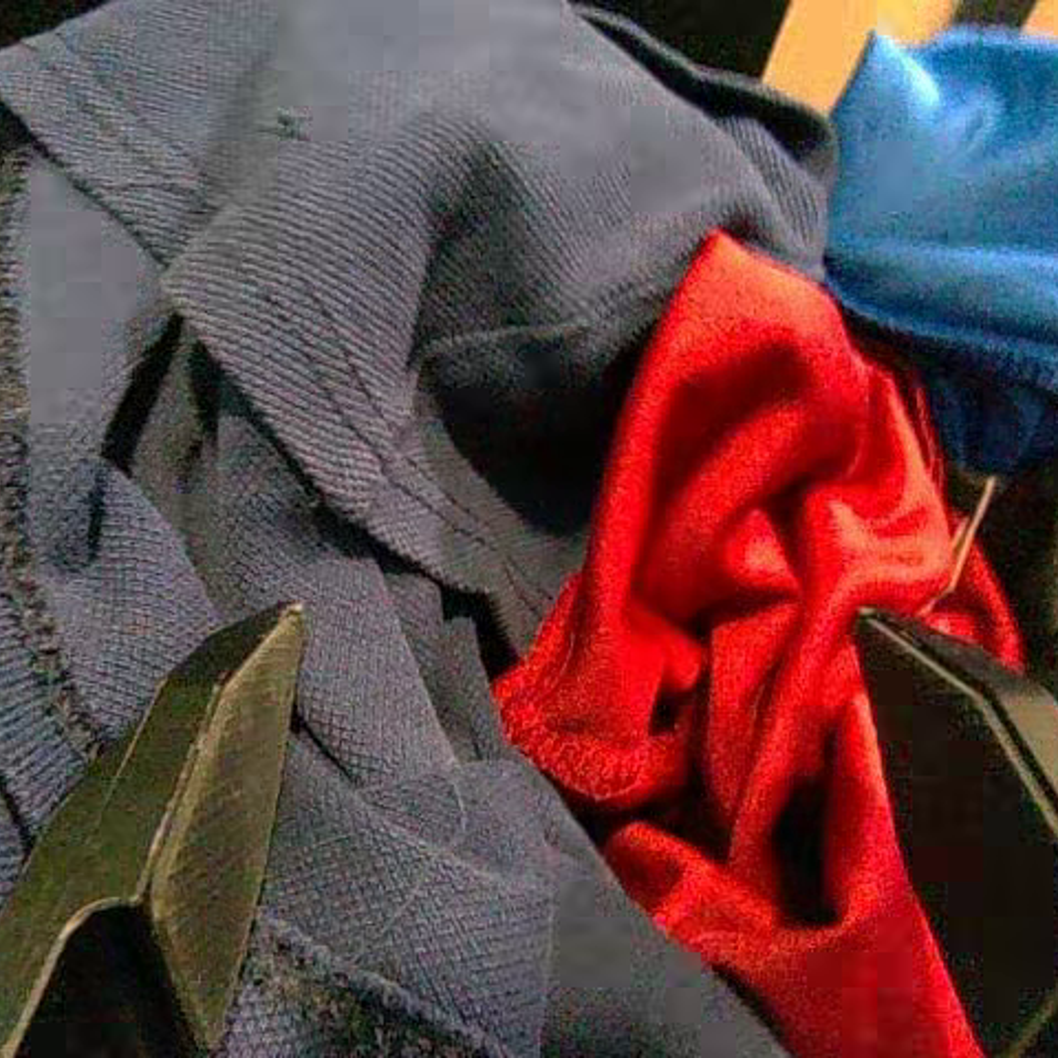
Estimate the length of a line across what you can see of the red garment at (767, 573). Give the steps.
Actual size ≈ 9.7 cm
Endpoints: (728, 972), (797, 274)
Size in pixels = sqrt((797 - 728)^2 + (972 - 274)^2) = 701 px
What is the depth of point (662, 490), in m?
0.129
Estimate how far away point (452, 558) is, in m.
0.135
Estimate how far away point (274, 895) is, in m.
0.092
